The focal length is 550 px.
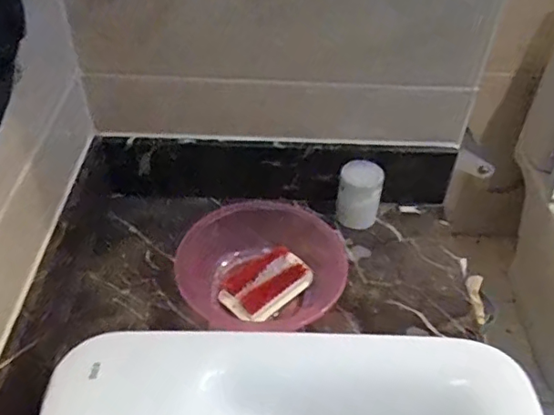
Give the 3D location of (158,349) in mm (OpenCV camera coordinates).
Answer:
(-111, 132, 517)

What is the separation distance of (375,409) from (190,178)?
41.5 centimetres

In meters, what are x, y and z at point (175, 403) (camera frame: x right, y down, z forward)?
(-0.091, 0.176, 0.495)

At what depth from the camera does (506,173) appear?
4.608ft

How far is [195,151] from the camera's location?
770mm

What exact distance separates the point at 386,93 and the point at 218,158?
0.247 m

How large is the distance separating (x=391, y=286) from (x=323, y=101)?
255 mm

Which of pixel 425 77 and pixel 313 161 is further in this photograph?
pixel 313 161

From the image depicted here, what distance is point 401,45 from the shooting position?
2.129 ft

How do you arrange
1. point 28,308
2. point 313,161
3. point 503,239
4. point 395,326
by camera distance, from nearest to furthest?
point 28,308, point 395,326, point 313,161, point 503,239

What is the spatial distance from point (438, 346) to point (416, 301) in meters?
0.155

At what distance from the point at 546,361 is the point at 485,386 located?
0.967 metres

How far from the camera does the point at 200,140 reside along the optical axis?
76.0 centimetres

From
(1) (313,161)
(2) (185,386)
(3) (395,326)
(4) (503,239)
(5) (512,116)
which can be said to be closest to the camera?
(2) (185,386)

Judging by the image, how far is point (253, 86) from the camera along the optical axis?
2.333 feet

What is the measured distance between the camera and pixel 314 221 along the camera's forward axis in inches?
27.65

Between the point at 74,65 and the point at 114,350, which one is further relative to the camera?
the point at 74,65

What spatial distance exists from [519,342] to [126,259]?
107.6cm

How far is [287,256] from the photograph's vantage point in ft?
2.336

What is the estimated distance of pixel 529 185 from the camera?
4.561 ft

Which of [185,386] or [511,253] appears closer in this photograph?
[185,386]

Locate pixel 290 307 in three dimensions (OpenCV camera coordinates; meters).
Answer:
(0.017, 0.126, 0.699)

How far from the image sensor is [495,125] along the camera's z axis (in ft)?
4.383
